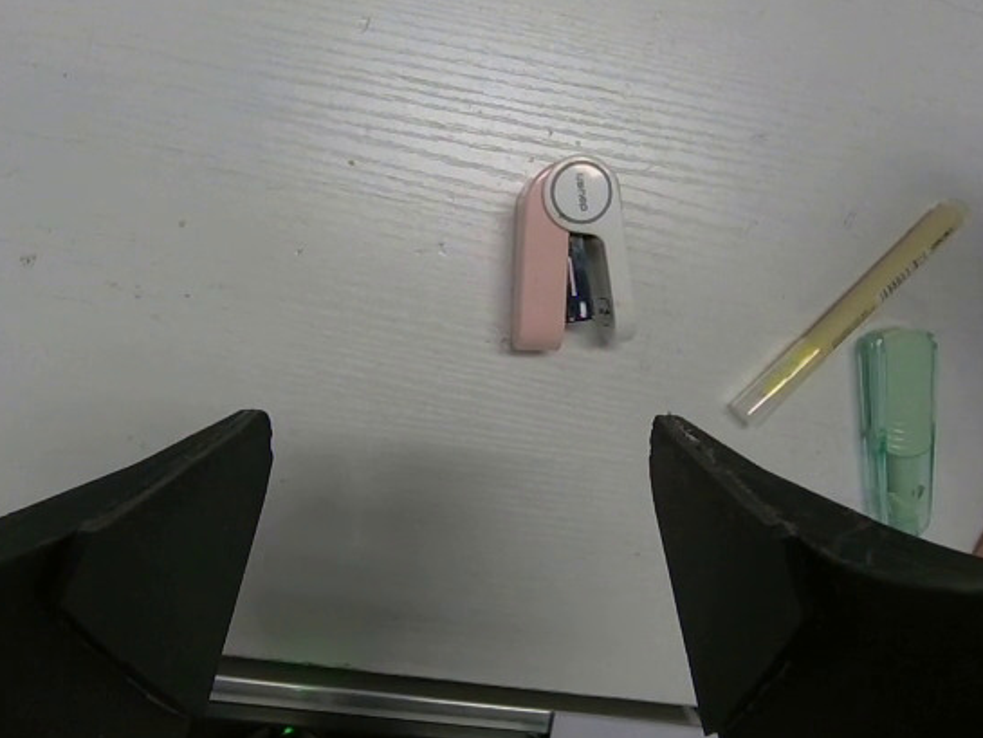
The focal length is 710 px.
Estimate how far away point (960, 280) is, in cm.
28.1
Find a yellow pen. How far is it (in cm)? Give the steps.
Pixel: (854, 311)
Edges: (737, 419), (960, 205)
Span in the image = sqrt((960 - 737)^2 + (419 - 205)^2) = 309 px
True span: about 11.8 cm
Depth = focal length * true span / span in the image = 710 * 11.8 / 309 = 27.1 cm
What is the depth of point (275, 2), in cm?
24.5
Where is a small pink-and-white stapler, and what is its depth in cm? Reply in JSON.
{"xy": [572, 257], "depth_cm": 24.3}
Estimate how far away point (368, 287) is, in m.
0.26
